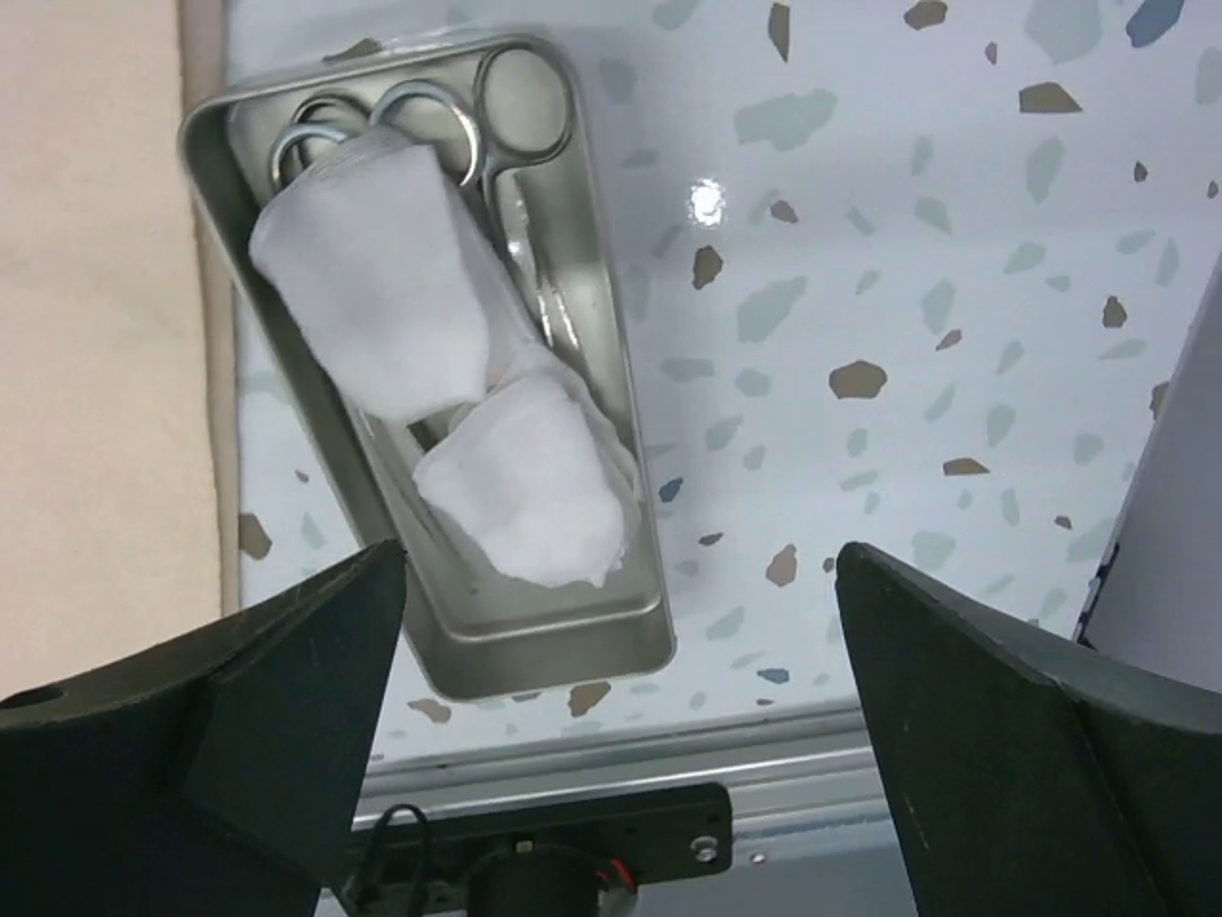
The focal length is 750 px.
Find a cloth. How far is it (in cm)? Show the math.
Pixel: (358, 247)
Edge pixels: (316, 163), (471, 402)
Size in the image = √((471 - 316)² + (402 - 163)²) = 285 px
Actual size ≈ 7.0 cm
Depth = focal length × actual size / size in the image = 750 × 7.0 / 285 = 18.4 cm
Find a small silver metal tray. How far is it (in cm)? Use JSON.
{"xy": [489, 635], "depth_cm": 28.5}
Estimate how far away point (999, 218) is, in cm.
21.2
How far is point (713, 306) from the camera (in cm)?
21.9
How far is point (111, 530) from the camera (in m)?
0.238
